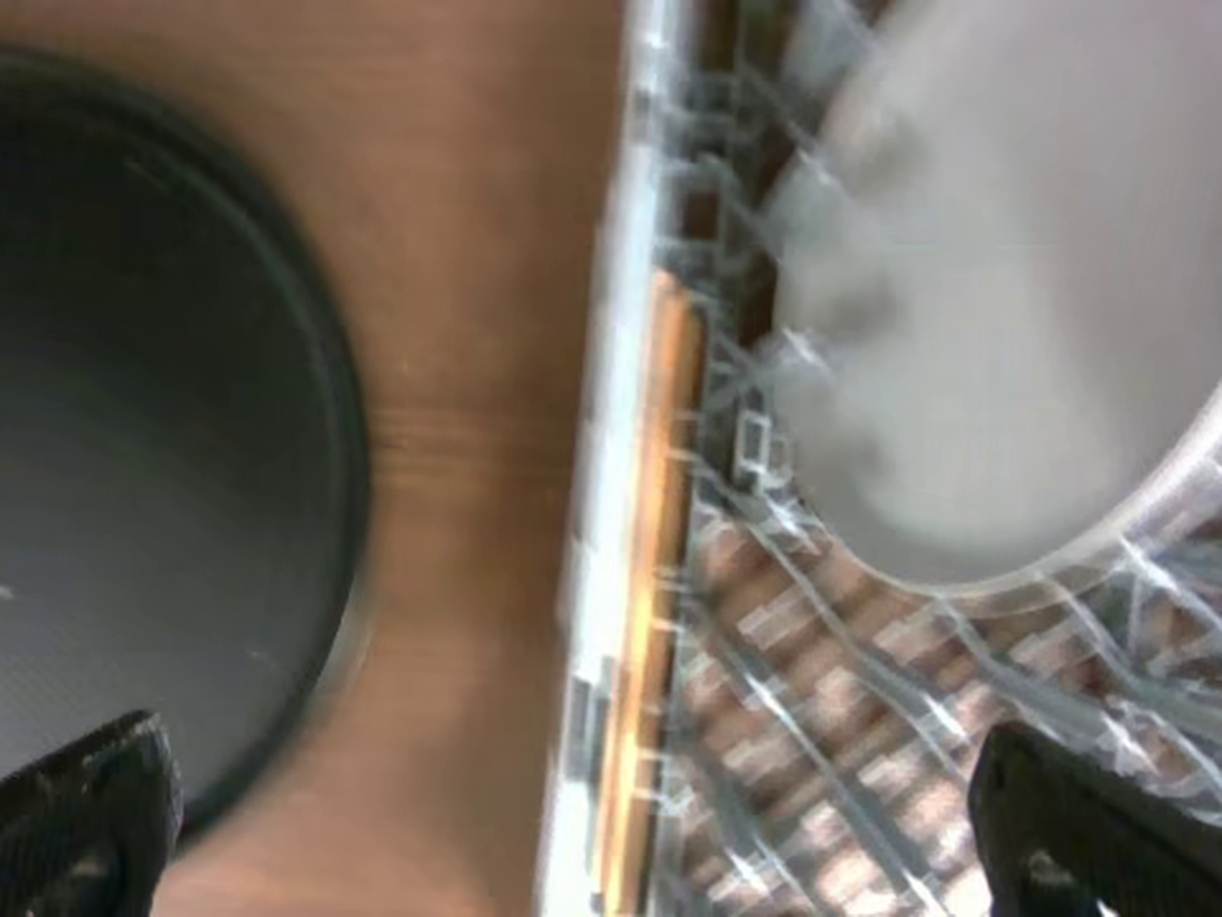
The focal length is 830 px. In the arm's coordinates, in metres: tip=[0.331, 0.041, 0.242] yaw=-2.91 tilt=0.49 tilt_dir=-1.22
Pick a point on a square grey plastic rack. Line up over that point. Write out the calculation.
Square grey plastic rack: at (1195, 671)
Going straight down, the gripper lands at: (596, 603)
Error right in the image ≈ 0.232 m
Error up in the image ≈ -0.035 m
Image right, in the arm's axes = (cos(yaw), sin(yaw)) = (cos(-2.91), sin(-2.91)) = (-0.973, -0.230)
Image up, in the arm's axes = (-sin(yaw), cos(yaw)) = (0.230, -0.973)
Move = error right × image right + error up × image up = 0.232 × (-0.973, -0.230) + (-0.035) × (0.230, -0.973) = (-0.234, -0.019) m
Target = tip + move = (0.331, 0.041) + (-0.234, -0.019) = (0.097, 0.022) m
Distance to move = √((-0.234)² + (-0.019)²) = 0.235 m
Lined up already (within 0.02 m)? 0.235 ≥ 0.02, so no
